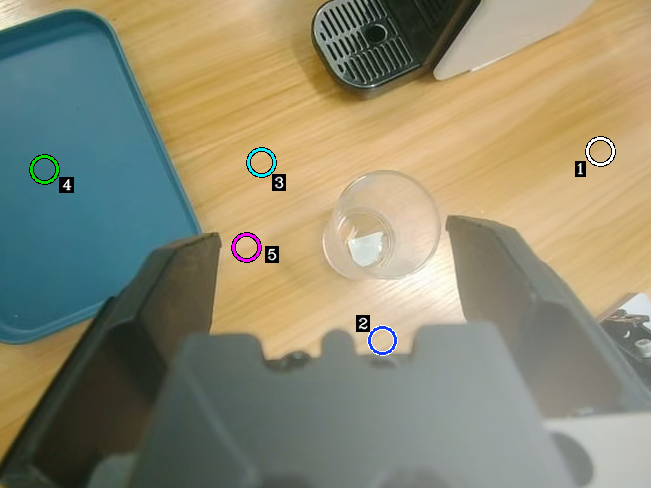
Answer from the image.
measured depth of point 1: 35.5 cm
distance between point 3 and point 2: 18.5 cm
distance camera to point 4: 27.3 cm
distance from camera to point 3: 30.0 cm
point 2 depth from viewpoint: 29.4 cm
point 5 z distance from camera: 28.8 cm
